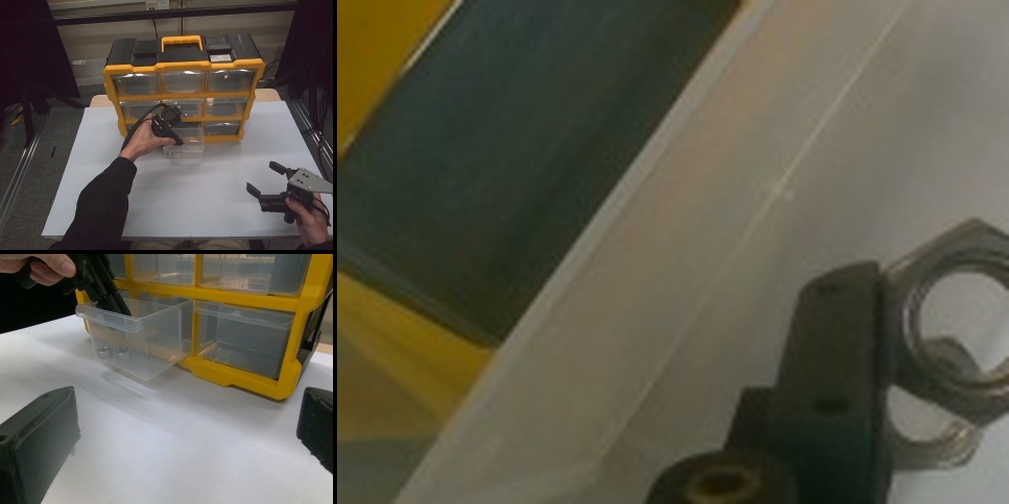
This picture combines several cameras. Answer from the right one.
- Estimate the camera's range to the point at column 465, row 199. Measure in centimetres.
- ~18.4 cm
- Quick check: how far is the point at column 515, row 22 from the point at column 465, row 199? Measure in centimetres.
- ~3.6 cm
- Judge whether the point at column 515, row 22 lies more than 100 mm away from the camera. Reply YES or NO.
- YES
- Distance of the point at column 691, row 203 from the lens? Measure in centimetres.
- ~18.7 cm
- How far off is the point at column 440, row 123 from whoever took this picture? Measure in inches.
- ~7.4 in
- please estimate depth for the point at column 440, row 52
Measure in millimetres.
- ~190 mm
